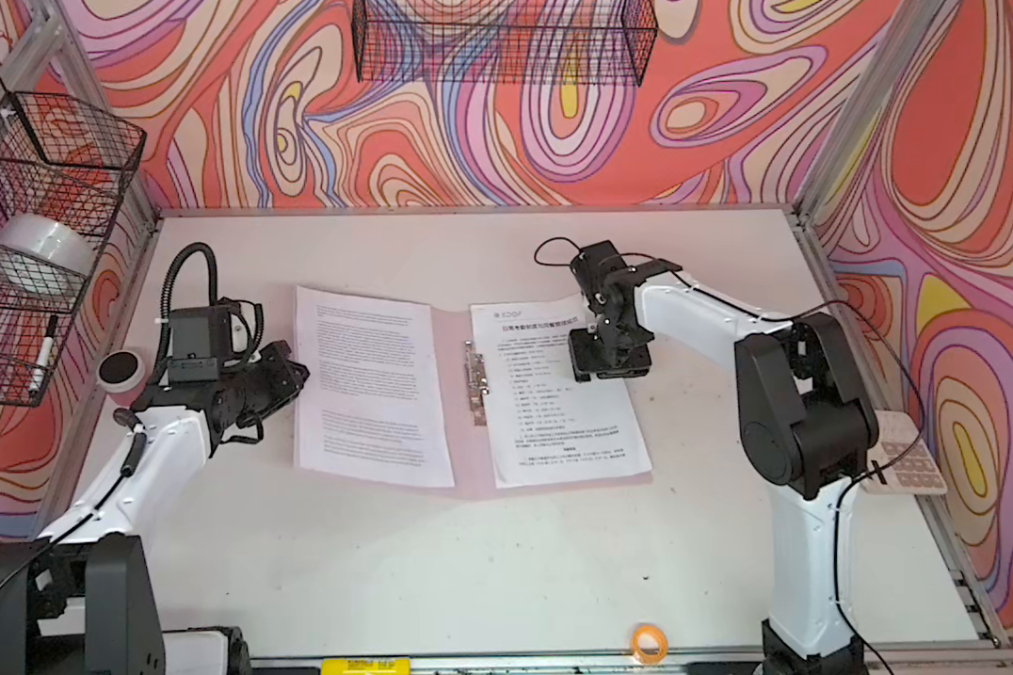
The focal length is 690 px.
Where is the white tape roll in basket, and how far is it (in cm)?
(47, 255), 73.5 cm
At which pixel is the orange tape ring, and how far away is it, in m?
(644, 632), 0.790 m
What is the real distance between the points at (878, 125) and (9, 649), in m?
1.249
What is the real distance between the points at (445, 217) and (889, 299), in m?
0.727
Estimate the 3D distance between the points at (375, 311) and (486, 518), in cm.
34.5
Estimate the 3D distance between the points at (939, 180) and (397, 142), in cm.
79.2
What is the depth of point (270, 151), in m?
1.178
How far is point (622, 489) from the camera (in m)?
0.905
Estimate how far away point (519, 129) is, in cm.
116.0
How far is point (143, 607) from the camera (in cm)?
44.3
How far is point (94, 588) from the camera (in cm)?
42.3
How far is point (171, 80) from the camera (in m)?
1.073
